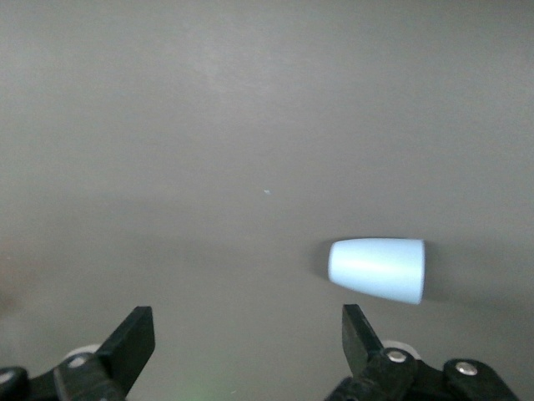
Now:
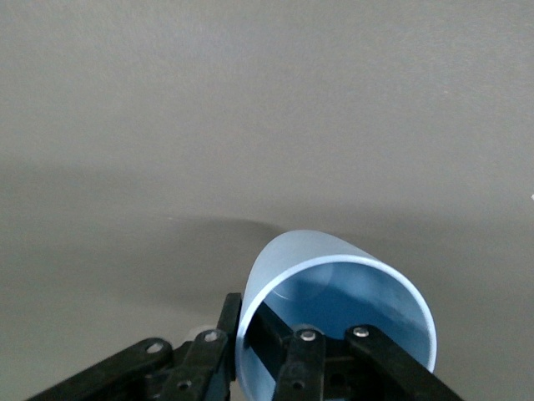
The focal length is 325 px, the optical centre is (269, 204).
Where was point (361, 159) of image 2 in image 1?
[488, 246]
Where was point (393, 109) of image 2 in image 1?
[508, 217]
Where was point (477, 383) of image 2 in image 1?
out of view
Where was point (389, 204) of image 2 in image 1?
[510, 273]
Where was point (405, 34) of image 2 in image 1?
[513, 175]
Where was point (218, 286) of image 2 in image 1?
[394, 319]
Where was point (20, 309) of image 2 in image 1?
[277, 326]
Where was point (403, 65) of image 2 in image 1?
[513, 192]
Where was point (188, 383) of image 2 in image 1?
on the gripper
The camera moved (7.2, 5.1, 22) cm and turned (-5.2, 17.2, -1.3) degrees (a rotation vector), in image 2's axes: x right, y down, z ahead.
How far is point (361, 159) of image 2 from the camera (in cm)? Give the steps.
Match in image 1: (488, 246)
Lens distortion: small
Without the rotation = (488, 246) rotated by (5.2, -17.2, 1.3) degrees = (365, 216)
Parallax in y = 216 - 159 = 57 px
Pixels from centre = 216 - 204 = 12 px
Depth = (focal length * move down - pixels from centre * move ahead) / parallax = (325 * 5.1 - 12 * 22) / 57 = (1657.5 - 264) / 57 = 1393.5 / 57 = 24.4 cm
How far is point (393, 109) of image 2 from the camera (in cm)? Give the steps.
Match in image 1: (508, 217)
Lens distortion: small
Without the rotation = (508, 217) rotated by (5.2, -17.2, 1.3) degrees = (382, 191)
Parallax in y = 191 - 109 = 82 px
Pixels from centre = 191 - 204 = -13 px
Depth = (focal length * move down - pixels from centre * move ahead) / parallax = (325 * 5.1 - (-13) * 22) / 82 = (1657.5 - (-286)) / 82 = 1943.5 / 82 = 23.7 cm
